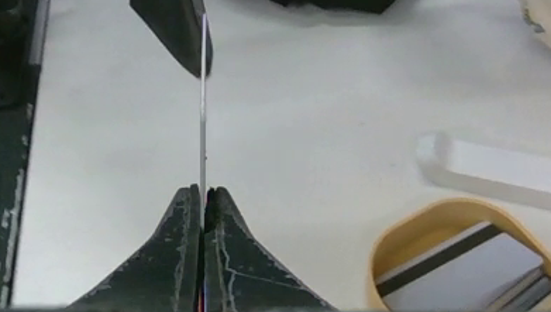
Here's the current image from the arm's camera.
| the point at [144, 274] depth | 8.9 centimetres |
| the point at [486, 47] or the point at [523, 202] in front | the point at [523, 202] |
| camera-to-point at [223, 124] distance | 49.1 centimetres |
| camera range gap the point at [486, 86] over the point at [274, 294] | 41.7 centimetres |
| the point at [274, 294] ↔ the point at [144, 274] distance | 2.0 centimetres |
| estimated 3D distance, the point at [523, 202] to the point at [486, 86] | 10.7 centimetres |
